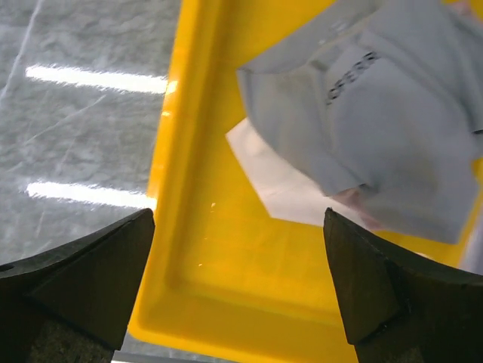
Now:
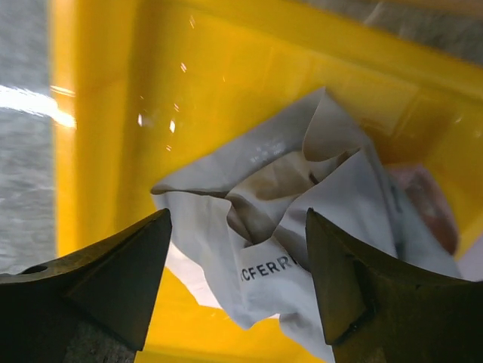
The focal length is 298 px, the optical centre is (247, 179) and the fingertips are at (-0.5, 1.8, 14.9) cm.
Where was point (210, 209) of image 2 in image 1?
[289, 79]
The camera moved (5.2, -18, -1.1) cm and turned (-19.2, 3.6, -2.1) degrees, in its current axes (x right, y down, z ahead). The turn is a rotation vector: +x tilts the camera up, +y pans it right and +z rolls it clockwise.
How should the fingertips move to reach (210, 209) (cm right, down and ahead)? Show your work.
Match in image 1: (289, 79)
Lens distortion: small
With the camera's turn undone = (289, 79) rotated by (19.2, -3.6, 2.1) degrees = (283, -48)
Parallax in y = -48 - 209 = -257 px
Pixels from centre = -48 - 179 = -227 px
Depth = (focal length * move down - pixels from centre * move ahead) / parallax = (298 * (-18) - (-227) * (-1.1)) / (-257) = (-5364 - 249.7) / (-257) = -5613.7 / (-257) = 21.8 cm
Right of the camera = (x - centre x) * depth / focal length = (210 - 247) * 21.8 / 298 = -2.7 cm
Down from the camera = (y - centre y) * depth / focal length = (209 - 179) * 21.8 / 298 = 2.2 cm
From the fingertips = (right, down, depth) - fingertips = (-2.7, 2.2, 21.8) - (-0.5, 1.8, 14.9) = (-2.2, 0.4, 6.9) cm
Between the fingers? no
